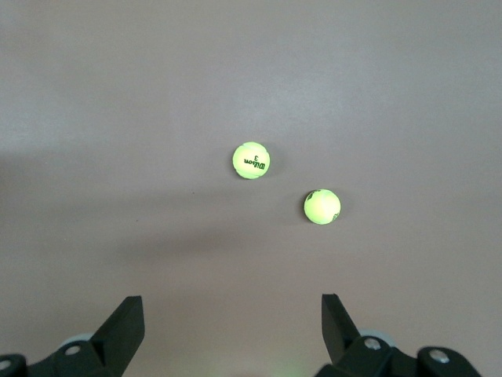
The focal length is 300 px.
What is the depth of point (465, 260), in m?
0.652
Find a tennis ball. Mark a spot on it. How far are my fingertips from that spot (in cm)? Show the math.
Where the fingertips would meet: at (232, 300), depth: about 16.4 cm
Tennis ball: at (252, 159), depth: about 54.5 cm
Forward = object depth - fingertip depth = 54.5 - 16.4 = 38.1 cm
Right of the fingertips: about 1.0 cm
Down from the fingertips: about -11.5 cm
Distance = sqrt(forward^2 + right^2 + down^2) = sqrt(38.1^2 + 1.0^2 + (-11.5)^2) = 39.8 cm
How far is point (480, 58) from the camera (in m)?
0.585
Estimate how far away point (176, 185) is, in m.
0.612
